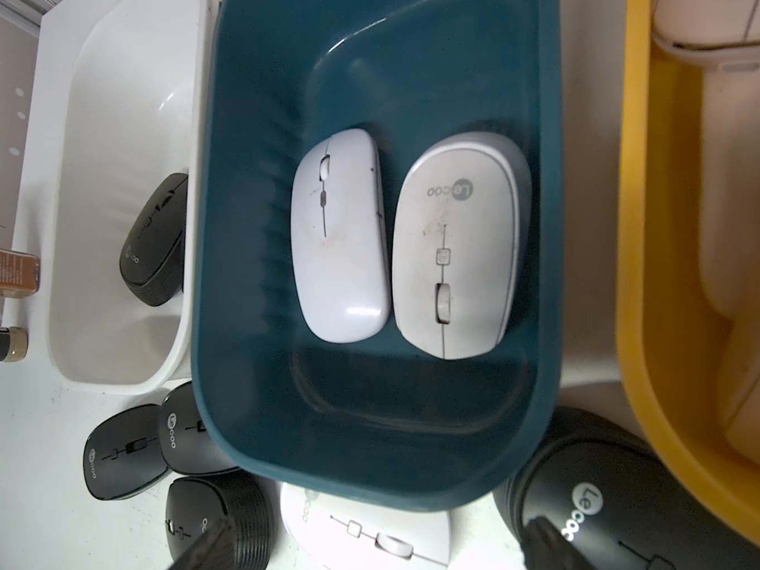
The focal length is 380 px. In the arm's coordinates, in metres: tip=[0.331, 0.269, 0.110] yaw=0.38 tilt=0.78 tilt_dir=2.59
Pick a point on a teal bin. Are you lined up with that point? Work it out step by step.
Teal bin: pixel (367, 421)
Spot straight below the gripper: (428, 505)
Offset right in the picture ~ -0.061 m
Offset up in the picture ~ 0.016 m
Picture right, in the arm's axes = (cos(yaw), sin(yaw)) = (cos(0.38), sin(0.38)) = (0.929, 0.371)
Picture up, in the arm's axes = (-sin(yaw), cos(yaw)) = (-0.371, 0.929)
Move = offset right * picture right + offset up * picture up = -0.061 * (0.929, 0.371) + 0.016 * (-0.371, 0.929) = (-0.063, -0.008) m
New position = tip + move = (0.331, 0.269) + (-0.063, -0.008) = (0.268, 0.261) m
Length of the move = sqrt((-0.063)**2 + (-0.008)**2) = 0.064 m
Lined up (within 0.02 m)? 0.064 >= 0.02, so no
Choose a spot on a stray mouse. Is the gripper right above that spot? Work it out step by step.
Stray mouse: pixel (468, 185)
Spot straight below the gripper: (428, 505)
Offset right in the picture ~ 0.005 m
Offset up in the picture ~ 0.112 m
Picture right, in the arm's axes = (cos(yaw), sin(yaw)) = (cos(0.38), sin(0.38)) = (0.929, 0.371)
Picture up, in the arm's axes = (-sin(yaw), cos(yaw)) = (-0.371, 0.929)
Move = offset right * picture right + offset up * picture up = 0.005 * (0.929, 0.371) + 0.112 * (-0.371, 0.929) = (-0.037, 0.106) m
New position = tip + move = (0.331, 0.269) + (-0.037, 0.106) = (0.294, 0.375) m
Length of the move = sqrt((-0.037)**2 + 0.106**2) = 0.112 m
Lined up (within 0.02 m)? 0.112 >= 0.02, so no
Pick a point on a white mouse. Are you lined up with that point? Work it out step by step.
White mouse: pixel (337, 204)
Spot straight below the gripper: (428, 505)
Offset right in the picture ~ -0.065 m
Offset up in the picture ~ 0.121 m
Picture right, in the arm's axes = (cos(yaw), sin(yaw)) = (cos(0.38), sin(0.38)) = (0.929, 0.371)
Picture up, in the arm's axes = (-sin(yaw), cos(yaw)) = (-0.371, 0.929)
Move = offset right * picture right + offset up * picture up = -0.065 * (0.929, 0.371) + 0.121 * (-0.371, 0.929) = (-0.105, 0.088) m
New position = tip + move = (0.331, 0.269) + (-0.105, 0.088) = (0.226, 0.357) m
Length of the move = sqrt((-0.105)**2 + 0.088**2) = 0.137 m
Lined up (within 0.02 m)? 0.137 >= 0.02, so no
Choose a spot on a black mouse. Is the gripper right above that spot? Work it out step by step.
Black mouse: pixel (124, 465)
Spot straight below the gripper: (428, 505)
Offset right in the picture ~ -0.257 m
Offset up in the picture ~ -0.023 m (measured parallel to the ground, though from here the point appears above the landing spot)
Picture right, in the arm's axes = (cos(yaw), sin(yaw)) = (cos(0.38), sin(0.38)) = (0.929, 0.371)
Picture up, in the arm's axes = (-sin(yaw), cos(yaw)) = (-0.371, 0.929)
Move = offset right * picture right + offset up * picture up = -0.257 * (0.929, 0.371) + (-0.023) * (-0.371, 0.929) = (-0.230, -0.117) m
New position = tip + move = (0.331, 0.269) + (-0.230, -0.117) = (0.101, 0.152) m
Length of the move = sqrt((-0.230)**2 + (-0.117)**2) = 0.258 m
Lined up (within 0.02 m)? 0.258 >= 0.02, so no
